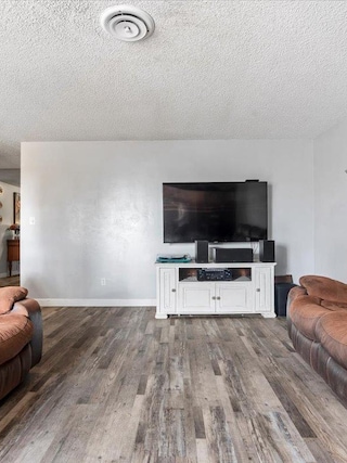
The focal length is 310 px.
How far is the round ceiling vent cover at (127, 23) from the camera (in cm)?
193.8
